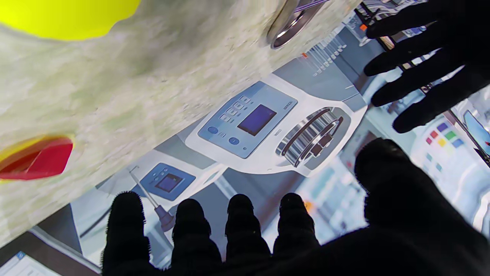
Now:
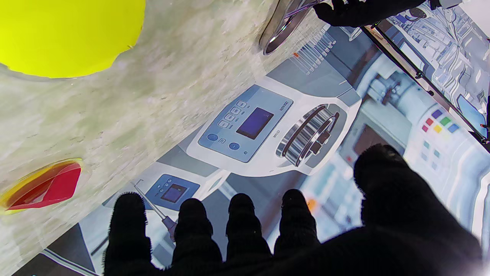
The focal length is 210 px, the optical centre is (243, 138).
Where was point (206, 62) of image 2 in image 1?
[210, 48]
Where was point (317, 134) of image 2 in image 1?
[319, 136]
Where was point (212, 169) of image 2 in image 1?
[209, 162]
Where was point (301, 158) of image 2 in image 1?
[301, 159]
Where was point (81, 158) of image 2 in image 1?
[73, 134]
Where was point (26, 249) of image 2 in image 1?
[13, 223]
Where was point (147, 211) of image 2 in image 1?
[142, 201]
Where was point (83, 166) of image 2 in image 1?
[75, 143]
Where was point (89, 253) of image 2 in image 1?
[78, 235]
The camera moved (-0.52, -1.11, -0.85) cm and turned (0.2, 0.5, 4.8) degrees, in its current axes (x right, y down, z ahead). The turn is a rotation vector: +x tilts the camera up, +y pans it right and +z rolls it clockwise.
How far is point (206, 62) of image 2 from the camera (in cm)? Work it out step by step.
Same point in image 1: (210, 48)
Lens distortion: small
Without the rotation = (210, 48) rotated by (-0.2, -0.5, -4.8) degrees = (201, 52)
Disparity in y = 52 - 62 = -10 px
Pixels from centre = 52 - 138 = -86 px
Depth = (focal length * move down - pixels from centre * move ahead) / disparity = (210 * (-1.11) - (-86) * (-0.85)) / (-10) = (-233.1 - 73.1) / (-10) = -306.2 / (-10) = 30.6 cm
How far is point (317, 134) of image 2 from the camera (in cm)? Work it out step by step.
Same point in image 1: (319, 136)
Lens distortion: small
Without the rotation = (319, 136) rotated by (-0.2, -0.5, -4.8) degrees = (317, 130)
Disparity in y = 130 - 134 = -4 px, too small to triangulate
Depth by eye ≈ 76.3 cm
